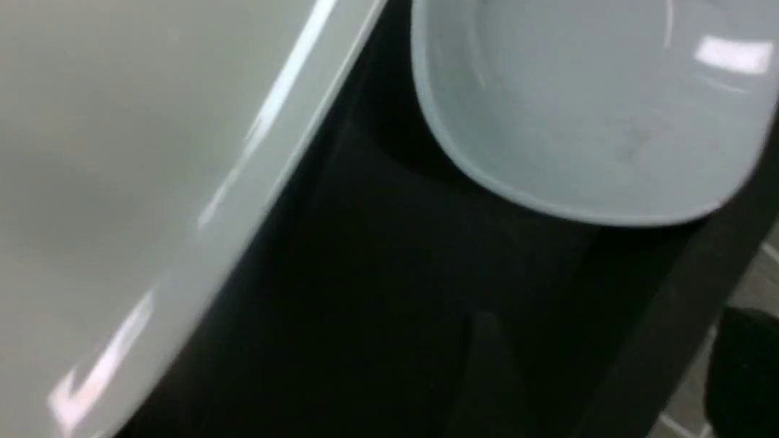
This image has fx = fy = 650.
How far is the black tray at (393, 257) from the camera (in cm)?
21.7
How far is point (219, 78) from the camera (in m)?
0.202
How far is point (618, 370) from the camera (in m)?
0.215
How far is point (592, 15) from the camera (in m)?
0.229
